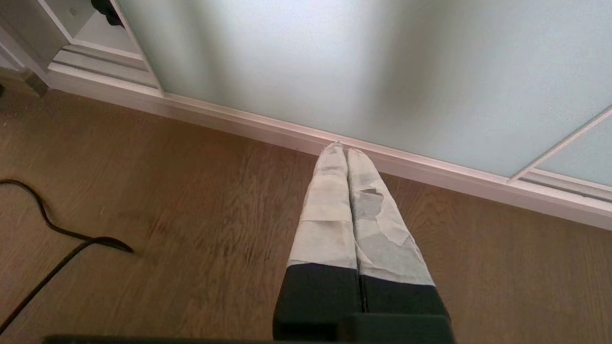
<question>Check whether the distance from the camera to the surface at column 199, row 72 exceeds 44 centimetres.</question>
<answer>yes</answer>
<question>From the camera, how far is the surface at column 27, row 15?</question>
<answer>73.0 centimetres</answer>
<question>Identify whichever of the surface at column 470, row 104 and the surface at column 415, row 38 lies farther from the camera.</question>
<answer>the surface at column 470, row 104</answer>
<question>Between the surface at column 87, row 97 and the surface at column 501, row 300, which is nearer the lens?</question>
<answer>the surface at column 501, row 300</answer>
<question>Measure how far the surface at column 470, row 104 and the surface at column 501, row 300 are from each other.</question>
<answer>44.4 centimetres</answer>
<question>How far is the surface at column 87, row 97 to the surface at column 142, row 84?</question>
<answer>18.2 centimetres</answer>
